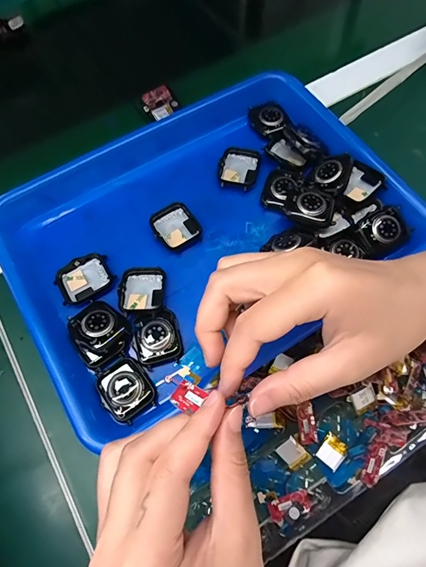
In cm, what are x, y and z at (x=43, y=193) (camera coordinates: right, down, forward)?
(-15.6, -8.3, 34.1)

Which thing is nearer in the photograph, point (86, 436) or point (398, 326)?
point (398, 326)

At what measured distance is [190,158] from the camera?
0.371 meters

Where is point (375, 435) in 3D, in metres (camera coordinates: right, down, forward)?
(0.121, 0.113, 0.265)

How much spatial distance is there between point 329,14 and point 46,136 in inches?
41.38

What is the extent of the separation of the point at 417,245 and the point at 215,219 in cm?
17.6

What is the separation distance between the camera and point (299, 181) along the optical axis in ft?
1.116

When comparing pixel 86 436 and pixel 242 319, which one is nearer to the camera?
pixel 242 319

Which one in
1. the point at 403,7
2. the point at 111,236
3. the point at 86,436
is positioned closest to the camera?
the point at 86,436

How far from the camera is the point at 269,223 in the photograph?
0.332m

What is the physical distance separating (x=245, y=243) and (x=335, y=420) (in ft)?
0.542

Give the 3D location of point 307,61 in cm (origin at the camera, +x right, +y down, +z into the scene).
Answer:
(26.9, -62.9, 105.5)

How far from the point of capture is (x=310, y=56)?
3.399ft

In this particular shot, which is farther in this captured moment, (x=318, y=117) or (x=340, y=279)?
(x=318, y=117)

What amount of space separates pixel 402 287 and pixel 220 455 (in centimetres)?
12.7

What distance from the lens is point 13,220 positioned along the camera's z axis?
326 mm

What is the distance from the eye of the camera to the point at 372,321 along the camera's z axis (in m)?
0.174

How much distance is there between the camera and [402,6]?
3.124 ft

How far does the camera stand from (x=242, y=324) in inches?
7.05

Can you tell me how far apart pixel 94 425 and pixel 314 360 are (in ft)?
0.549

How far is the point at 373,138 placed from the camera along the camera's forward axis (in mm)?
394

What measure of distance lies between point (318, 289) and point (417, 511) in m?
0.223

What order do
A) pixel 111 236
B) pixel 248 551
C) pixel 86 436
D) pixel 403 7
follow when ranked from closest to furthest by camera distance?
1. pixel 248 551
2. pixel 86 436
3. pixel 111 236
4. pixel 403 7
